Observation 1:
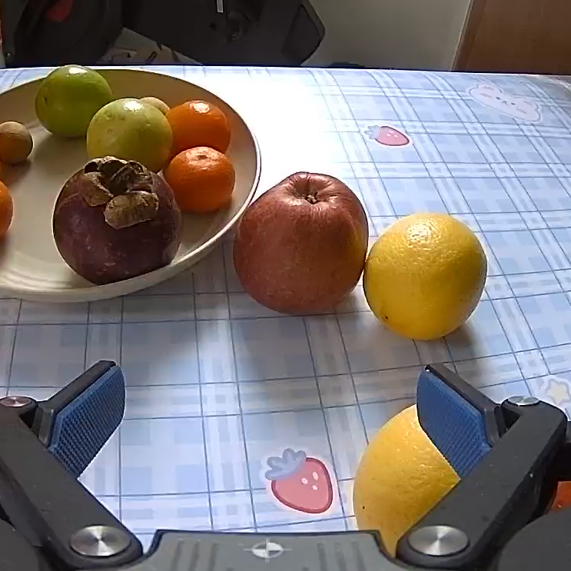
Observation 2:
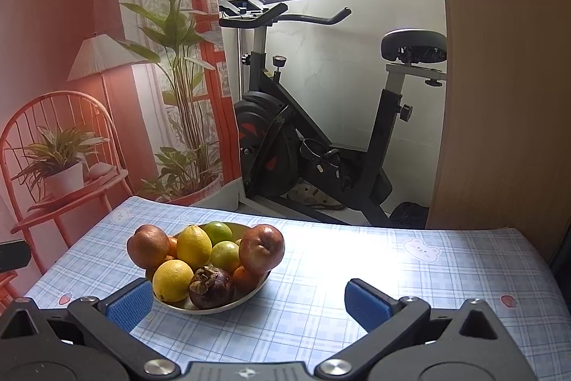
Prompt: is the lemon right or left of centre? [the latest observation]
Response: left

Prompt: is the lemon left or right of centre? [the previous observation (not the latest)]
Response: right

